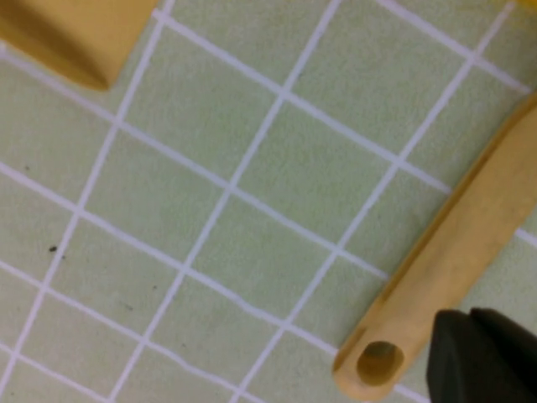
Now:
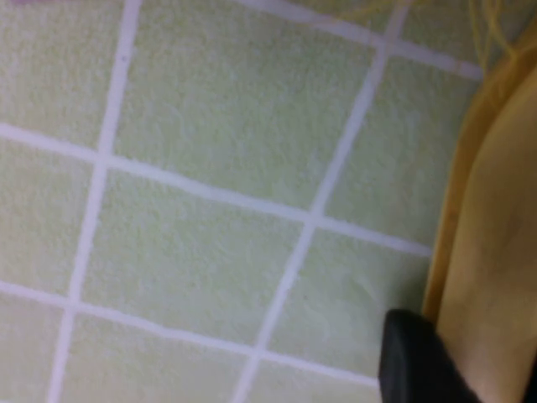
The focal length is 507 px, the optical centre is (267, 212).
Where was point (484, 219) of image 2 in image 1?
[509, 174]
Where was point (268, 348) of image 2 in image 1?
[343, 248]
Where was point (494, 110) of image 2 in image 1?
[527, 111]
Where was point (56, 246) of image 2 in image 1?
[232, 144]
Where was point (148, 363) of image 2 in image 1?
[260, 241]
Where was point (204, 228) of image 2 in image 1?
[328, 153]
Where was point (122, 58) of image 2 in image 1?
[316, 34]
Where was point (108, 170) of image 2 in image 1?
[283, 101]
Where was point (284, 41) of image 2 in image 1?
[413, 45]
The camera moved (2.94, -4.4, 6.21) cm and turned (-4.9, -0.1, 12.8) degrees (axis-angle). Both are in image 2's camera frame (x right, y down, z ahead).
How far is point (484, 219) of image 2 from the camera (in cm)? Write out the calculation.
Same point in image 1: (509, 174)
Lens distortion: small
Without the rotation = (509, 174) rotated by (4.9, 0.1, -12.8) degrees = (494, 76)
Parallax in y = 76 − 219 = -143 px
Pixels from centre = 76 − 212 = -136 px
Depth = (focal length × move down − pixels from centre × move ahead) / parallax = (507 × (-4.4) − (-136) × 6.21) / (-143) = (-2230.8 − (-844.56)) / (-143) = -1386.24 / (-143) = 9.7 cm
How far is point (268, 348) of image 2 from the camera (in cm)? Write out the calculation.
Same point in image 1: (343, 248)
Lens distortion: small
Without the rotation = (343, 248) rotated by (4.9, 0.1, -12.8) degrees = (345, 187)
Parallax in y = 187 − 348 = -161 px
Pixels from centre = 187 − 212 = -25 px
Depth = (focal length × move down − pixels from centre × move ahead) / parallax = (507 × (-4.4) − (-25) × 6.21) / (-161) = (-2230.8 − (-155.25)) / (-161) = -2075.55 / (-161) = 12.9 cm
